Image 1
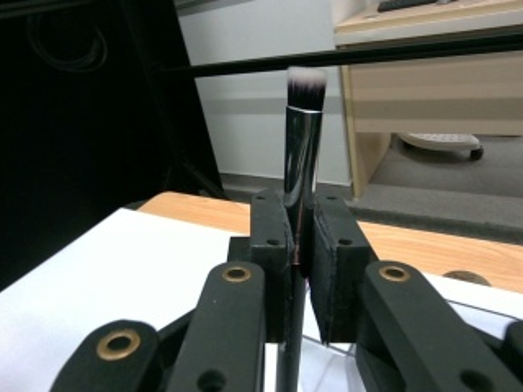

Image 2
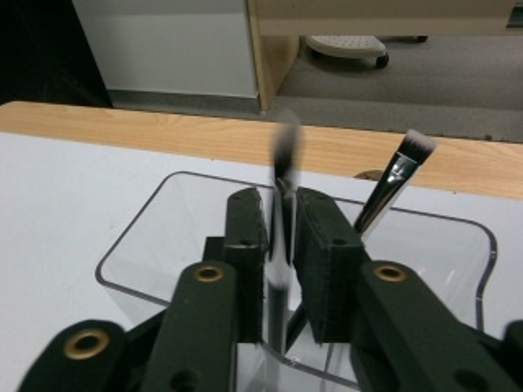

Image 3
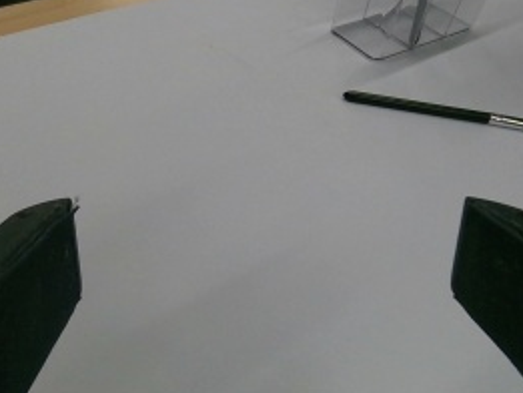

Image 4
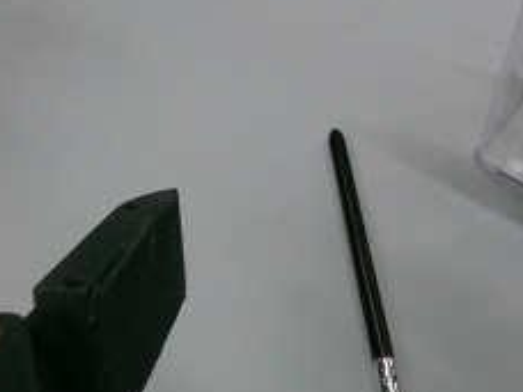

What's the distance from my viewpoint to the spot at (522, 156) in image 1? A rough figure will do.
1.7 m
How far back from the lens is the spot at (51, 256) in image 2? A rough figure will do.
0.3 m
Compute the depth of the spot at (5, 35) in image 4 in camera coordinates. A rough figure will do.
0.3 m
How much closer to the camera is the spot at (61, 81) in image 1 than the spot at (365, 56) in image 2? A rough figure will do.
0.3 m
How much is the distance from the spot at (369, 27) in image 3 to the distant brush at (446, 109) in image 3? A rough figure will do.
0.1 m
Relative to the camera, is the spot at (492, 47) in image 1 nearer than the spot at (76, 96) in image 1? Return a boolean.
true
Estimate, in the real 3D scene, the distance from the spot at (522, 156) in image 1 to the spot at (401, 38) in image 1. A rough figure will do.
1.0 m
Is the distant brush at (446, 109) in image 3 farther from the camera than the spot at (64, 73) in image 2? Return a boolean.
false
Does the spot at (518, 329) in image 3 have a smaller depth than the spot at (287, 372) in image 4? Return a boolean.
true
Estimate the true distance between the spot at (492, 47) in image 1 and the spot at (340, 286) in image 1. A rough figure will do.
1.0 m
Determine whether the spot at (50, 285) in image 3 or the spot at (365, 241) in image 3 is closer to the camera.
the spot at (50, 285) in image 3
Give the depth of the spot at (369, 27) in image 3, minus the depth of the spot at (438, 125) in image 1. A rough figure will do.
-1.0 m
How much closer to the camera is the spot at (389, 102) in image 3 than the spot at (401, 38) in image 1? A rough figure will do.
0.9 m
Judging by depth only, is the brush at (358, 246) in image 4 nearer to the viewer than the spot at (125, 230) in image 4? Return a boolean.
false
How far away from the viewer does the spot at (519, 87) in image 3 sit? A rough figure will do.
0.4 m
